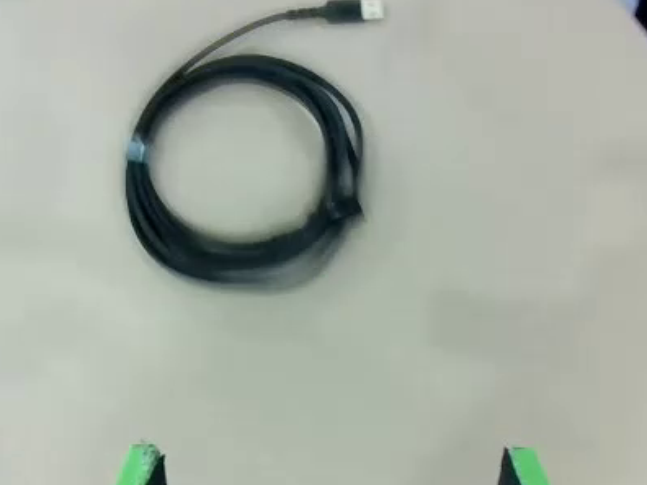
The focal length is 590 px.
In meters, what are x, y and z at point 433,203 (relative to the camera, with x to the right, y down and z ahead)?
(0.063, -0.023, 0.337)

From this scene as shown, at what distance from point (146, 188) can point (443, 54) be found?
0.633 ft

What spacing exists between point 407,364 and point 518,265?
8.8 cm

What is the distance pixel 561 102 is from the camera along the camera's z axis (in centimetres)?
33.6

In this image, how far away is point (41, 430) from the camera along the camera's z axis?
0.342m

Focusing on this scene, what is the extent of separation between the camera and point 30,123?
349 mm

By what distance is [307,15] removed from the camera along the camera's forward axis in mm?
339

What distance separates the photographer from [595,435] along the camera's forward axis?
1.079 feet

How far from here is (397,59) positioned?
341mm

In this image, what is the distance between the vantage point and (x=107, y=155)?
1.135ft

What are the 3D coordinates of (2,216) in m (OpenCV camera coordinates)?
(-0.209, -0.021, 0.348)

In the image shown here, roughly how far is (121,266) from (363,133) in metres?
0.164

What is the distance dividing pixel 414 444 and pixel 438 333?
0.068 meters

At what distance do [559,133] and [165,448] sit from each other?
0.308 metres

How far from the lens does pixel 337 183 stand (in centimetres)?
32.7

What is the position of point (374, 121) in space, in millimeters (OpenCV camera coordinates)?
(30, -71, 340)

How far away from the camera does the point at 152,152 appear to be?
34.5 centimetres

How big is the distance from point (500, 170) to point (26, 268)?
0.980 feet
